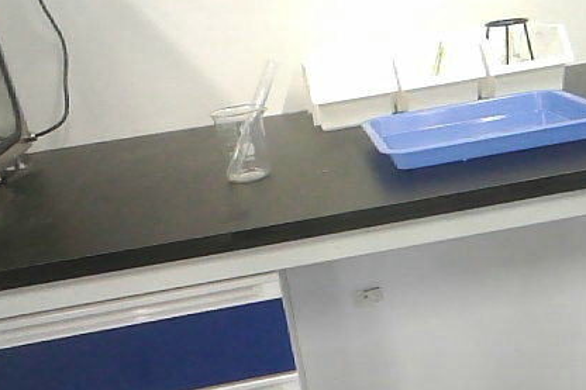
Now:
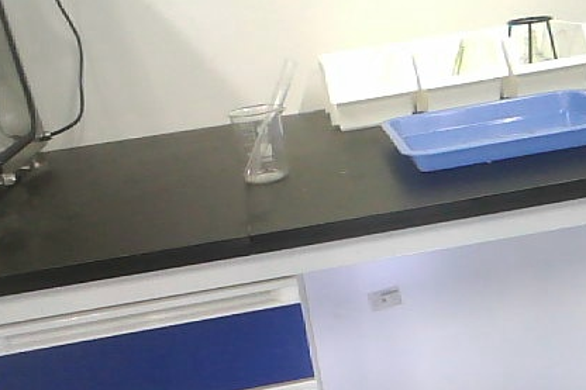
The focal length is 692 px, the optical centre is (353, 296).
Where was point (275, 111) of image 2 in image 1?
[257, 112]
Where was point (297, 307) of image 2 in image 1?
[279, 302]
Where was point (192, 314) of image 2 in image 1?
[175, 310]
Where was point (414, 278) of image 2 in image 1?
[396, 274]
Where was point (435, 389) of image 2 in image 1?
[418, 384]
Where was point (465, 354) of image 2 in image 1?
[446, 349]
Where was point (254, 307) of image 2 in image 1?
[236, 302]
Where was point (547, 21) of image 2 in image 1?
[523, 23]
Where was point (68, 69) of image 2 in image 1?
[52, 71]
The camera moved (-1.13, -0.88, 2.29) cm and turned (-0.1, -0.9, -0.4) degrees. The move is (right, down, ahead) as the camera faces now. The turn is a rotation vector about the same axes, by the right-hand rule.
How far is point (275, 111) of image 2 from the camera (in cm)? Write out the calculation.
In image 1: (257, 112)
Lens distortion: small
Without the rotation = (257, 112) rotated by (0.1, 0.9, 0.4) degrees = (269, 110)
Shift in x = 269 − 275 = -6 px, too small to triangulate
Estimated depth ≈ 94.8 cm
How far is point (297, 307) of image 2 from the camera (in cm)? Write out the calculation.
In image 1: (279, 302)
Lens distortion: small
Without the rotation = (279, 302) rotated by (0.1, 0.9, 0.4) degrees = (290, 300)
Shift in x = 290 − 297 = -7 px, too small to triangulate
Estimated depth ≈ 84.5 cm
